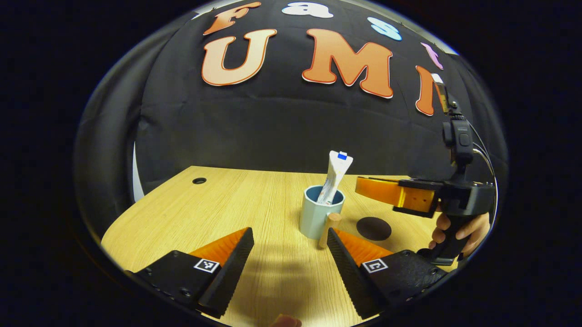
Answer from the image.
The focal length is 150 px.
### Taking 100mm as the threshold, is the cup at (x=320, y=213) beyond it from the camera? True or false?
True.

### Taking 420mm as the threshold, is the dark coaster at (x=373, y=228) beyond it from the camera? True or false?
False.

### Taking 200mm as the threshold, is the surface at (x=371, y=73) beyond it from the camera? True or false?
True.

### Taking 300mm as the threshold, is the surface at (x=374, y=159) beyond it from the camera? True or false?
True.

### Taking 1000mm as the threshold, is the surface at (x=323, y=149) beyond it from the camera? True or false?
False.

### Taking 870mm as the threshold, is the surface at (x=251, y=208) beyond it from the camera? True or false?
False.

